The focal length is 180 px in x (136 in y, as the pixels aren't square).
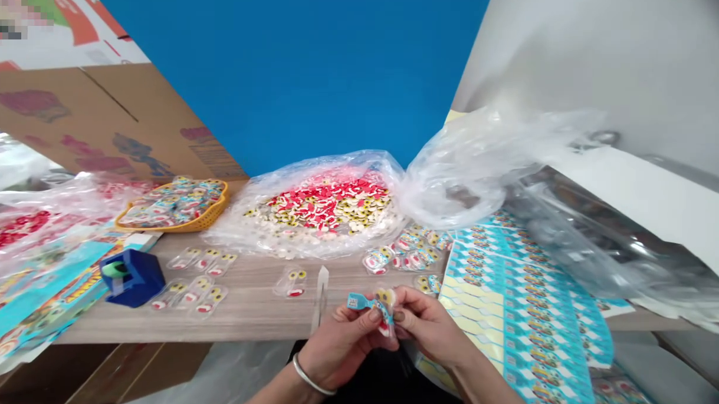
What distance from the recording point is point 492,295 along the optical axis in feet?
1.209

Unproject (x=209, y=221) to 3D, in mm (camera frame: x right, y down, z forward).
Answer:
(-420, 72, 514)

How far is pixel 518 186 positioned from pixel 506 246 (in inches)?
7.84

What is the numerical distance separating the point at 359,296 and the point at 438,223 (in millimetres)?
295

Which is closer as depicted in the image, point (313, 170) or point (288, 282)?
point (288, 282)

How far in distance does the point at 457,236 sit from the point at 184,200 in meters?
0.730

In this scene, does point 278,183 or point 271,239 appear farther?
point 278,183

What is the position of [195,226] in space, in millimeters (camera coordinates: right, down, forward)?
(-436, 88, 488)

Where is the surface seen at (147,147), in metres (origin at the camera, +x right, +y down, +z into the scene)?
(-0.665, -0.225, 0.577)

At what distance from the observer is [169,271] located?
449 mm

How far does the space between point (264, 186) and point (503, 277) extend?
0.686 meters

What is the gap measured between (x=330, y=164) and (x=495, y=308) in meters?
0.575

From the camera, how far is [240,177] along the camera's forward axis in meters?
0.746

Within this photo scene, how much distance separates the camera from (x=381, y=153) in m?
0.483

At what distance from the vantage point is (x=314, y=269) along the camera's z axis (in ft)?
1.419

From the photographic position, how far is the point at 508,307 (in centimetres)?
35.0

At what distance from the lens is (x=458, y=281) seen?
0.389 metres

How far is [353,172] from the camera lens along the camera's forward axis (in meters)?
0.540

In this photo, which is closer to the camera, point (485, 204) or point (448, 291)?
point (448, 291)

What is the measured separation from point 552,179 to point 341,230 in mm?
560

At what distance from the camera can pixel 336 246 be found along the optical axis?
45.3cm
